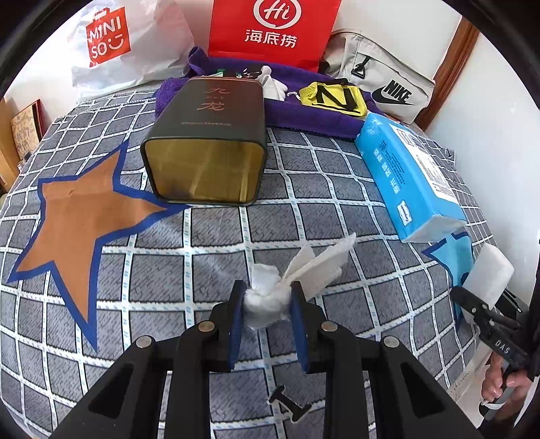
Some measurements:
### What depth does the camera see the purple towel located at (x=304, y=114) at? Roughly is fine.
8 inches

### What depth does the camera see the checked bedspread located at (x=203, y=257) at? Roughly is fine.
5 inches

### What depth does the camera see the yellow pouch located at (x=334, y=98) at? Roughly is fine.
10 inches

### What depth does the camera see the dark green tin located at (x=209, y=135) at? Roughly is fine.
4 inches

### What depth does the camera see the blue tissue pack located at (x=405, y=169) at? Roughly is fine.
6 inches

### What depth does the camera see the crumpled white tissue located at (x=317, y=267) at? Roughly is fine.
5 inches

